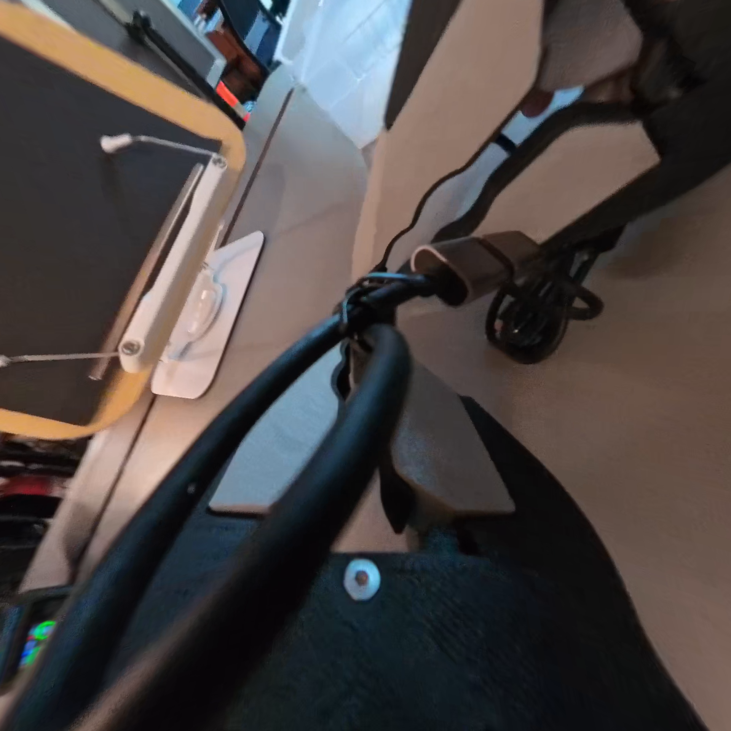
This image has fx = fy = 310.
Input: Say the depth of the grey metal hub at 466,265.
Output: Around 8.3 centimetres
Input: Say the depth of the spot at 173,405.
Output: Around 37.2 centimetres
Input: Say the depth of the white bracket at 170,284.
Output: Around 25.1 centimetres
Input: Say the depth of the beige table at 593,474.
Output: Around 12.3 centimetres
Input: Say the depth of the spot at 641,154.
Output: Around 8.2 centimetres
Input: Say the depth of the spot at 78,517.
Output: Around 41.8 centimetres
